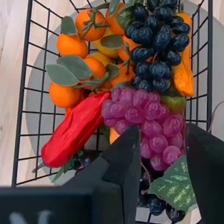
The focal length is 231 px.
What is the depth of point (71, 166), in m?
0.33
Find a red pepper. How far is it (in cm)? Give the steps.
Location: (76, 130)
Endpoints: (46, 166), (105, 92)
Size in pixels = √((105 - 46)² + (166 - 92)²) = 95 px
Real size ≈ 12.0 cm
Depth = focal length × real size / size in pixels = 231 × 12.0 / 95 = 29.2 cm
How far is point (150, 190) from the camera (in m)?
0.22
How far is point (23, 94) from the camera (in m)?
0.28
